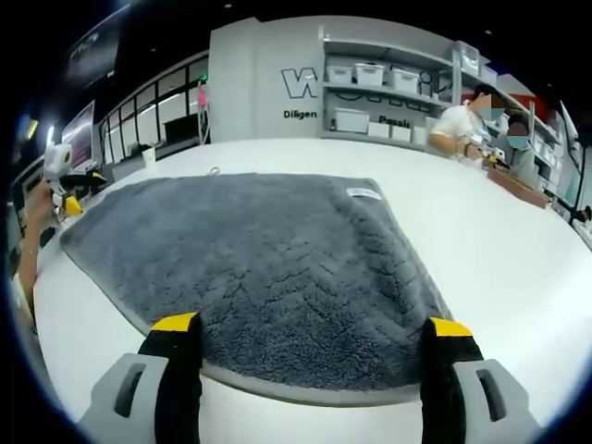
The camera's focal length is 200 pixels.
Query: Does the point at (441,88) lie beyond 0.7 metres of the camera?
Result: yes
